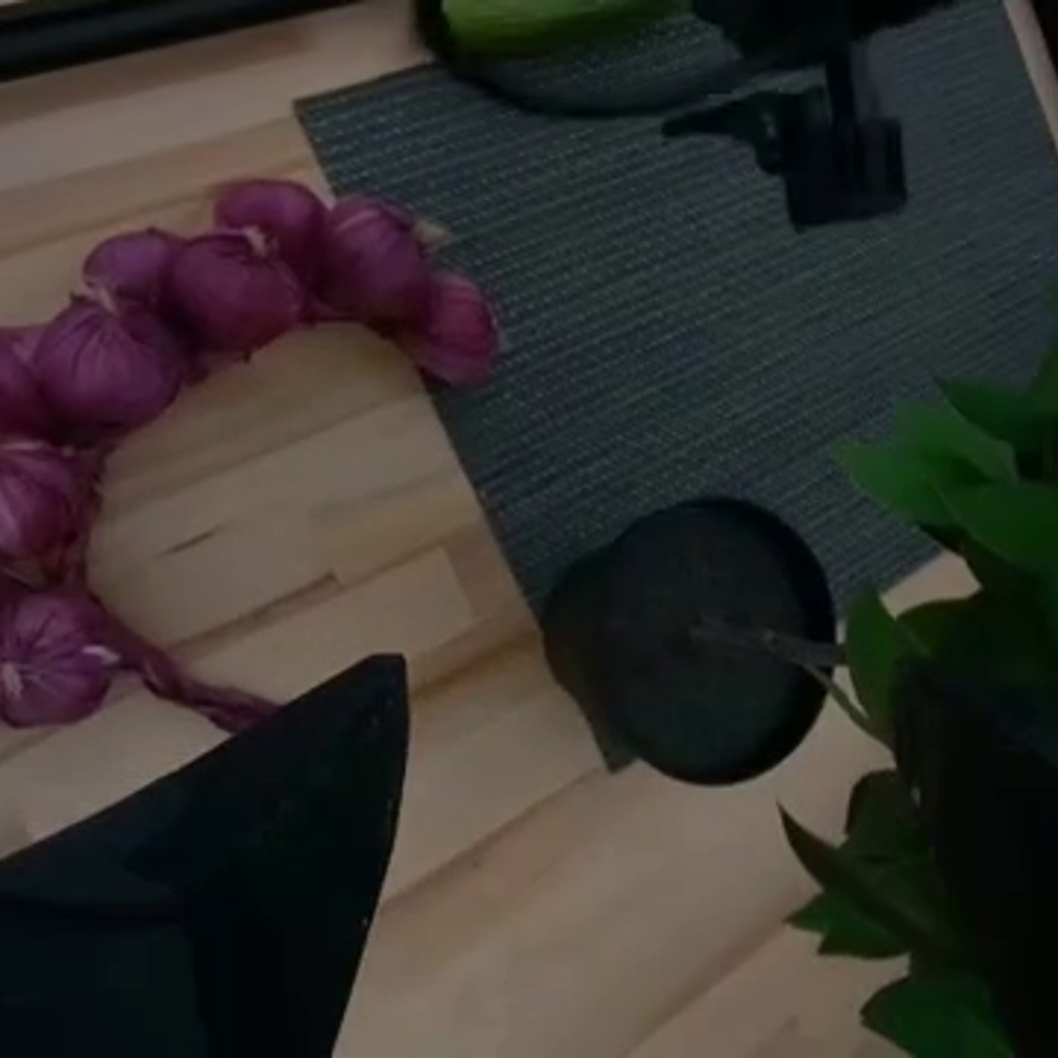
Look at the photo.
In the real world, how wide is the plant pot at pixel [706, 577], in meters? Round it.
0.12 meters.
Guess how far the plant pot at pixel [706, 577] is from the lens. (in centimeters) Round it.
41 centimeters.
